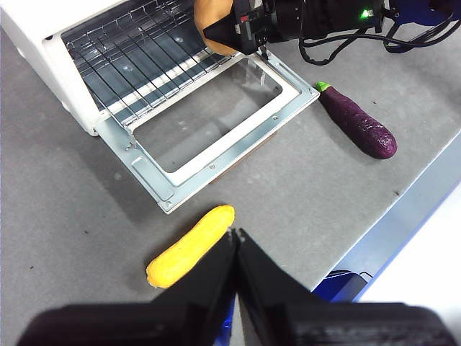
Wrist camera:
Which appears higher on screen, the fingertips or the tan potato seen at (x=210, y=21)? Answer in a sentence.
In the frame, the tan potato seen at (x=210, y=21) appears higher than the fingertips.

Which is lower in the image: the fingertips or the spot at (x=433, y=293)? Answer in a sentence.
In the image, the spot at (x=433, y=293) appears lower than the fingertips.

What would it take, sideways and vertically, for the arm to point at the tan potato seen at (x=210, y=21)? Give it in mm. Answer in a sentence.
The sideways and vertical offset from the gripper's axis to the tan potato seen at (x=210, y=21) is 33 mm left and 106 mm up.

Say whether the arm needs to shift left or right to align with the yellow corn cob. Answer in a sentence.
To grasp the yellow corn cob, the jaws have to slide left.

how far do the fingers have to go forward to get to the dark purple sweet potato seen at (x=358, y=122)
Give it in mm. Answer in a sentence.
The forward distance from the fingertips along the gripper's pointing direction to the dark purple sweet potato seen at (x=358, y=122) is 381 mm.

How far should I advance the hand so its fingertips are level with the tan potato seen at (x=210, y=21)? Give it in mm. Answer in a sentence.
Counting only the direction the gripper points, the tan potato seen at (x=210, y=21) is ahead of the jaw tips by 358 mm.

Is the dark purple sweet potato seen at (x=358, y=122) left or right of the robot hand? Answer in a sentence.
The dark purple sweet potato seen at (x=358, y=122) is positioned to the gripper's right.

